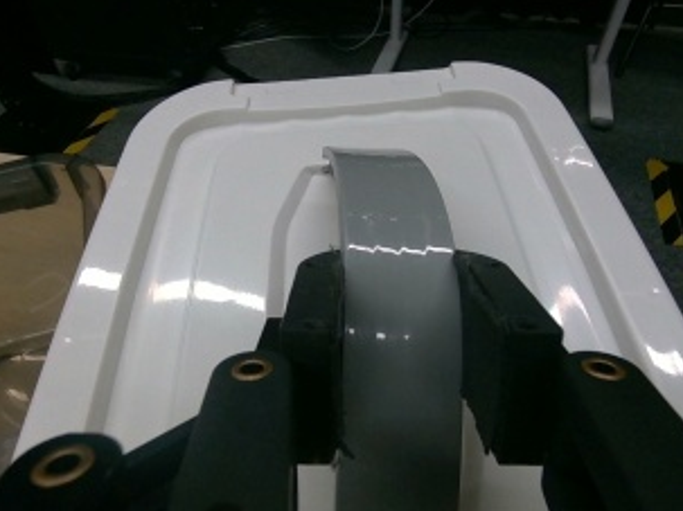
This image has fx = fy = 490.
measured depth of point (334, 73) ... 179.6 centimeters
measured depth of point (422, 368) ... 9.3 centimeters
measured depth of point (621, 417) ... 6.0 centimeters
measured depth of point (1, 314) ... 36.6 centimeters
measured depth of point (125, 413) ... 16.9 centimeters
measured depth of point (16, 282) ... 38.2 centimeters
